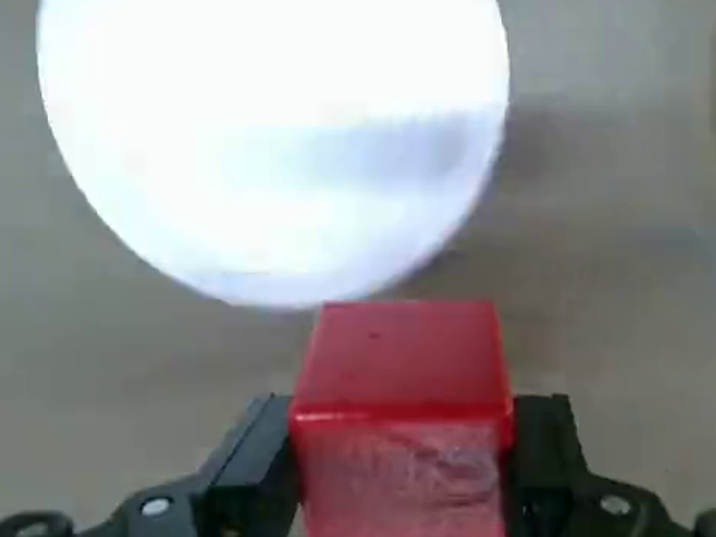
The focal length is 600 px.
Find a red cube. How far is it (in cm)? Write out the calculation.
Location: (403, 426)
Endpoints: (292, 432), (511, 432)
Span in pixels = 511 - 292 = 219 px
True span ≈ 4.5 cm
Distance = focal length × true span / span in pixels = 600 × 4.5 / 219 = 12.3 cm
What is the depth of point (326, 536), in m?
0.131
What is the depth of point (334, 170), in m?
0.251
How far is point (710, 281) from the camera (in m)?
0.262
